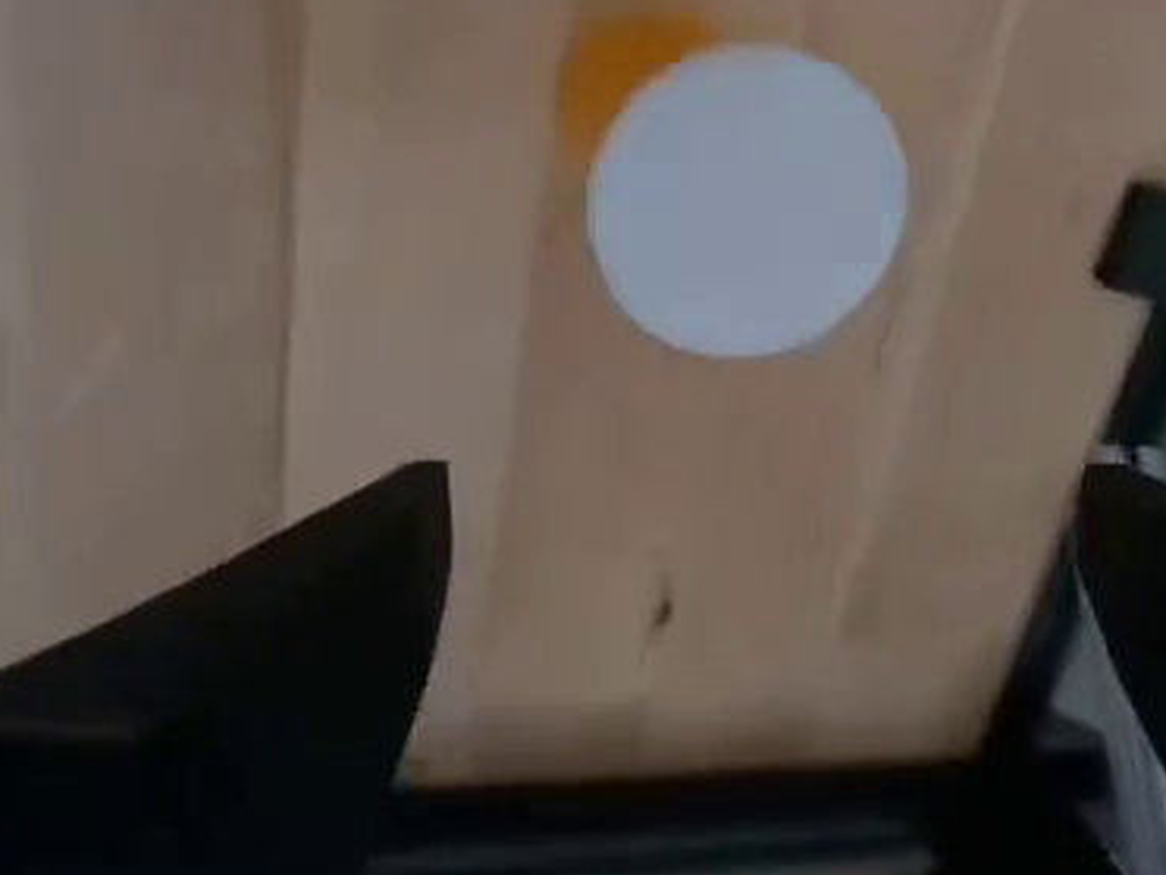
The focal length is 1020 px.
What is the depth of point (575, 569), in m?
0.245
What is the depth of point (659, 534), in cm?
24.7
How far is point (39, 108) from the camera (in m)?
0.175
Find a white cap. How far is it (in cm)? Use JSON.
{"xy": [747, 180], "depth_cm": 14.5}
